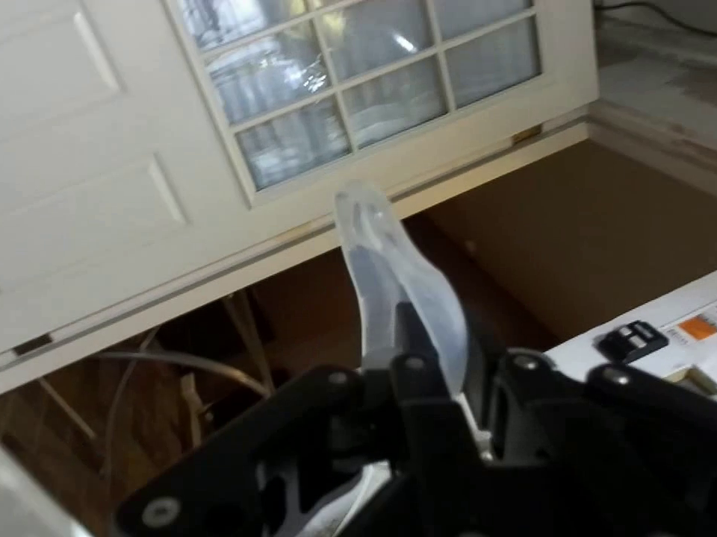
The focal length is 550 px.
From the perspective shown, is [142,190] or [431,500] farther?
[142,190]

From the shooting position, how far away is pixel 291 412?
0.349 ft

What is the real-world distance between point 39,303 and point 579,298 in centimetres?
228.0

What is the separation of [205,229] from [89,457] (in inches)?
52.57

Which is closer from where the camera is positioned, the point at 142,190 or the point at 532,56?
the point at 142,190

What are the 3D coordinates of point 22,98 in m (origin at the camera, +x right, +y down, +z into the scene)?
(-0.759, -0.385, 1.217)

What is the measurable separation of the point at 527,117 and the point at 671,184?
47.5 cm

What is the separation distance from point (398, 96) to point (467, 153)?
0.283 metres

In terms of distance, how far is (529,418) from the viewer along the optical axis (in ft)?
0.346

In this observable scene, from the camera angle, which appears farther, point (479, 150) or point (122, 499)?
point (122, 499)

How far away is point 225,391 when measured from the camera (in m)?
4.061

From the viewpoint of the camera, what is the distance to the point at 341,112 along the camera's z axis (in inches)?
59.23

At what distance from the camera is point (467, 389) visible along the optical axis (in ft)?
0.486

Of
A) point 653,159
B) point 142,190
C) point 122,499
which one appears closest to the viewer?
point 142,190

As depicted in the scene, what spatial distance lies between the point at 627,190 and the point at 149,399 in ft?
8.797

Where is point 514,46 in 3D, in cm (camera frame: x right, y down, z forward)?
(44.9, -64.0, 159.6)

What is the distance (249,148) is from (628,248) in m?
1.463

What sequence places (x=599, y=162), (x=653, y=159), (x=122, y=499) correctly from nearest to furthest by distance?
(x=653, y=159) < (x=599, y=162) < (x=122, y=499)

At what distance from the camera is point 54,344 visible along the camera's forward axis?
155.5cm

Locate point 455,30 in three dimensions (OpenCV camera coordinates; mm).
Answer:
(267, -657, 1521)

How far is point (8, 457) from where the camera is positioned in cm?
32.5

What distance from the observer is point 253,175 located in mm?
1501

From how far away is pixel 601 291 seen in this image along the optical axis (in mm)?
2427
